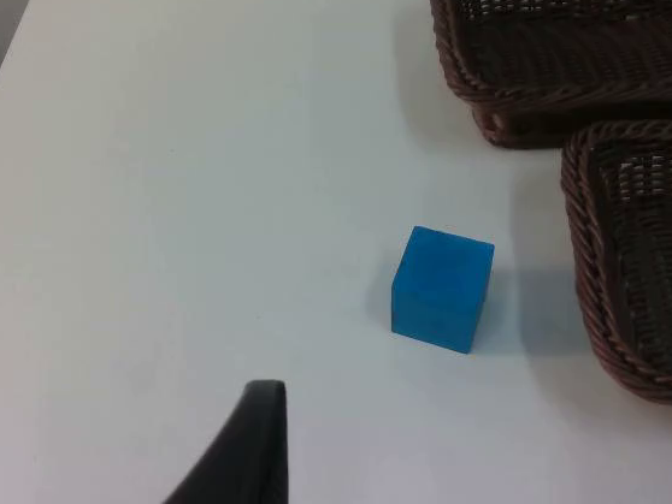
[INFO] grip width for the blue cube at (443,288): 0.052 m.
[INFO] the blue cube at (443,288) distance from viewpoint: 0.413 m.
